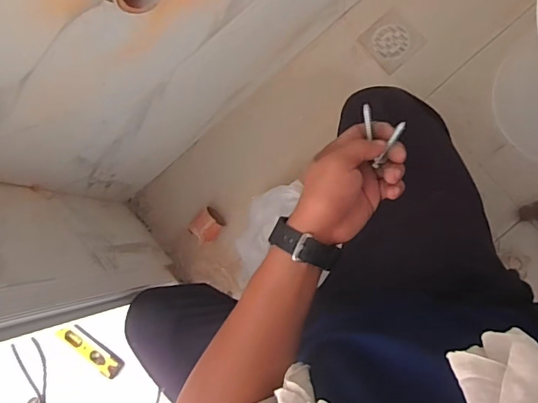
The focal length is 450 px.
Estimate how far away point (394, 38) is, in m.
0.884
